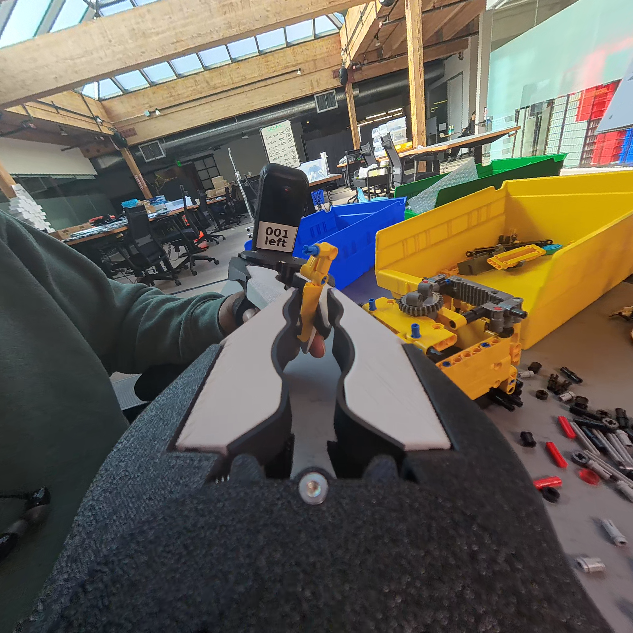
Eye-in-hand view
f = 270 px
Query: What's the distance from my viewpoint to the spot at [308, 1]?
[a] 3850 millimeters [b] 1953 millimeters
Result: [a]
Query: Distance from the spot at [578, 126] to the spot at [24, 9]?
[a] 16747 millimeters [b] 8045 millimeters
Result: [b]
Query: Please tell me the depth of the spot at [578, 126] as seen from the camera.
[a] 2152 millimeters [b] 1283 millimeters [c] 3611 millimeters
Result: [c]
